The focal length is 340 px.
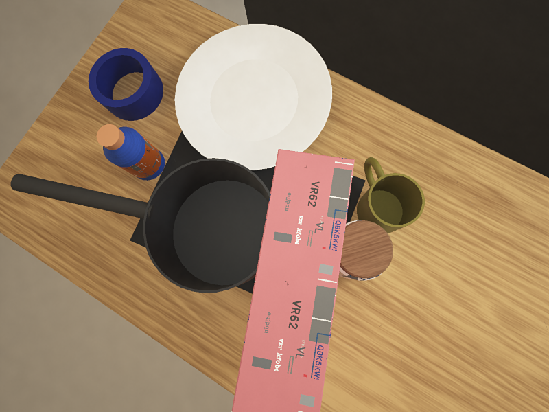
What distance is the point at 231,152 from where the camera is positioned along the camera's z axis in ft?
1.739

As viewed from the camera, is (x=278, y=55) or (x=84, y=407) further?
(x=84, y=407)

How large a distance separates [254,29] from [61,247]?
1.528 ft

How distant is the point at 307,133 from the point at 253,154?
8.8 centimetres

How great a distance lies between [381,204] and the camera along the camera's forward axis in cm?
50.7

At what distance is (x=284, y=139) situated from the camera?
0.532m

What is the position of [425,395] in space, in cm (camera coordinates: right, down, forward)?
(20.3, 25.6, 46.1)

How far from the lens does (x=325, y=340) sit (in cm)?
21.8

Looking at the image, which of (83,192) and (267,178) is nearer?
(83,192)

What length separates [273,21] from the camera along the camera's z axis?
3.259 ft

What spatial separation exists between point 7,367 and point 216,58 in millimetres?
1229

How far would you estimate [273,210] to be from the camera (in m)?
0.236

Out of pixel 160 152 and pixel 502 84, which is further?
pixel 502 84

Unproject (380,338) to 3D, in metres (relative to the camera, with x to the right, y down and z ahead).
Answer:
(0.148, 0.186, 0.478)

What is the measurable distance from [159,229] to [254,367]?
0.303 metres

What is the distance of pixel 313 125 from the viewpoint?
52.4 centimetres

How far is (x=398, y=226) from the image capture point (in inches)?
16.50
